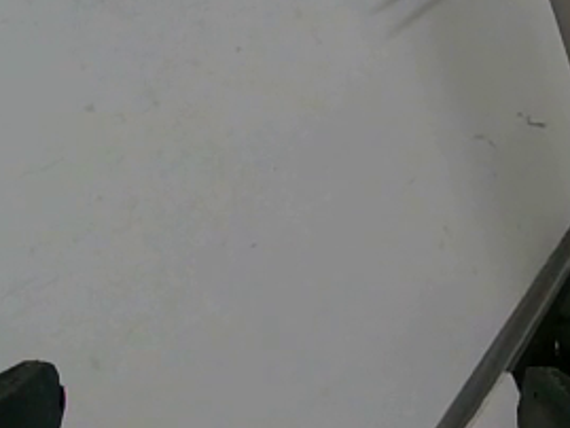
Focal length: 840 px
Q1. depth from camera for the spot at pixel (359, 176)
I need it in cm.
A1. Close to 56.1 centimetres.

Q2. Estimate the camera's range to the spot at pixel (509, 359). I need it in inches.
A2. I'd estimate 26.3 inches.

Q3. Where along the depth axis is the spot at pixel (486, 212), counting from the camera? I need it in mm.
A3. The camera is 685 millimetres from the spot at pixel (486, 212).

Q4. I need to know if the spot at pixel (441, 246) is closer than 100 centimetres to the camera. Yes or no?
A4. Yes

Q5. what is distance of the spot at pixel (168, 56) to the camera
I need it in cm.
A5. I'd estimate 45.2 centimetres.

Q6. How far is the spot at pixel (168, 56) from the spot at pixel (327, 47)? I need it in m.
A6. Estimated: 0.141 metres.

